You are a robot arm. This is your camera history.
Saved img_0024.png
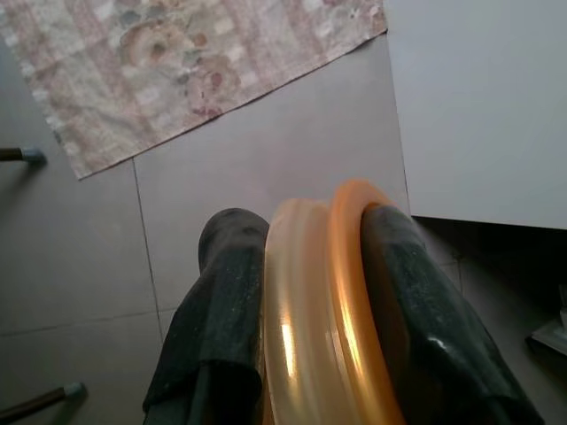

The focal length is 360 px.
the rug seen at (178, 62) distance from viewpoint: 63.4 cm
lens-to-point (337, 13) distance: 65.2 cm
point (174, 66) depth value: 63.4 cm
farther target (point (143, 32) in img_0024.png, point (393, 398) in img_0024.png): point (143, 32) in img_0024.png
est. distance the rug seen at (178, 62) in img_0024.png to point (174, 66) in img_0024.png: 1.1 cm
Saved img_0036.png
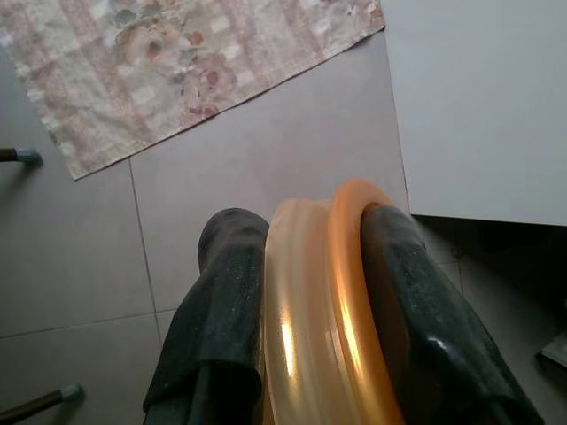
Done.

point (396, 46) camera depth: 62.7 cm
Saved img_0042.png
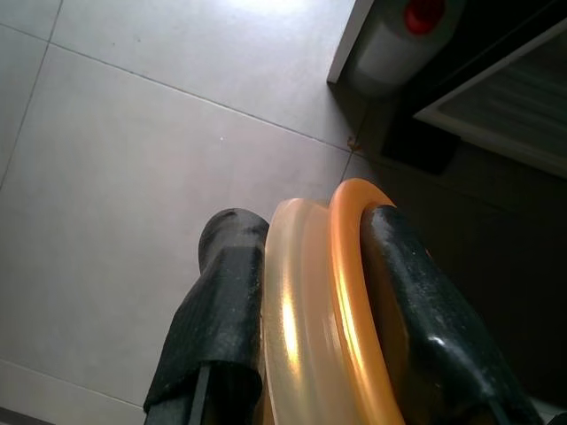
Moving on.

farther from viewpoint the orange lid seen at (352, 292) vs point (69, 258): point (69, 258)
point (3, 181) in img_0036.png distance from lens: 62.0 cm
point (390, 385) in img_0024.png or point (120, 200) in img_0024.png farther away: point (120, 200) in img_0024.png
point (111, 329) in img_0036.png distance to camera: 64.2 cm
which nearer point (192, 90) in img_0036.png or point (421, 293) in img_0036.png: point (421, 293) in img_0036.png
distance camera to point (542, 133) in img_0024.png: 35.3 cm
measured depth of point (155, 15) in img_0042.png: 63.8 cm
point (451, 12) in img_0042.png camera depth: 40.9 cm
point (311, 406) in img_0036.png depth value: 6.1 cm
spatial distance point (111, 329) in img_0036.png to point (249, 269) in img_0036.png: 68.1 cm
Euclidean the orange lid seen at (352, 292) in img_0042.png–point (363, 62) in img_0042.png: 53.4 cm
